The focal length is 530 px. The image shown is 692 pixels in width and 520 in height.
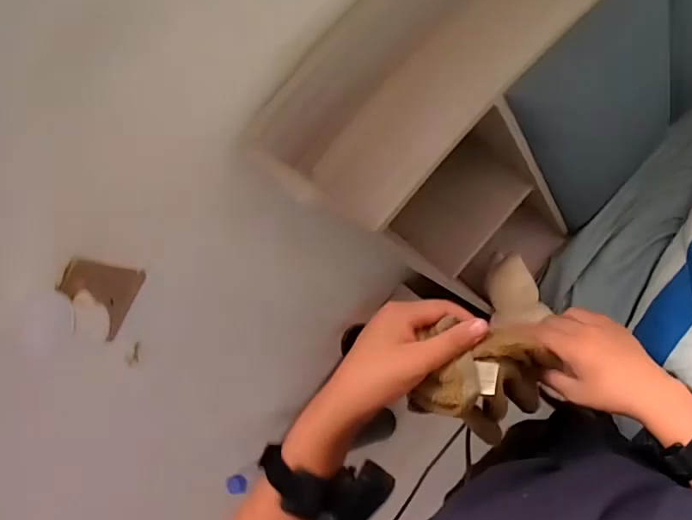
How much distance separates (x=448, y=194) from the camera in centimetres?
72.2

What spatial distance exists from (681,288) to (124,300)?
748mm

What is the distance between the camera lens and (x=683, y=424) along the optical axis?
0.347 m

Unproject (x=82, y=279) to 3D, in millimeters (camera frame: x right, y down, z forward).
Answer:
(-241, 3, 439)

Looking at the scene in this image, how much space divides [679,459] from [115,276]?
0.529 metres

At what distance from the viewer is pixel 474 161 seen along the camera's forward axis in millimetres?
702

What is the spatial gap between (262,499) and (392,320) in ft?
0.538

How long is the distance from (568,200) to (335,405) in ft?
1.832

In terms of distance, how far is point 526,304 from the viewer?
775 millimetres

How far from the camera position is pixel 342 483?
376mm

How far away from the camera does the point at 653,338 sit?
69.1 centimetres

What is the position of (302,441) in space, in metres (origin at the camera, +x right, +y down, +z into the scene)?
(-0.033, 0.125, 0.359)

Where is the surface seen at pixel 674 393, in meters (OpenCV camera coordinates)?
(0.266, 0.101, 0.361)

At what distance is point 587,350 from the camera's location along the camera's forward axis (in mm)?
406

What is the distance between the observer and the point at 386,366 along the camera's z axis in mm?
361

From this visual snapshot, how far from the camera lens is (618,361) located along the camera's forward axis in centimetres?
38.9
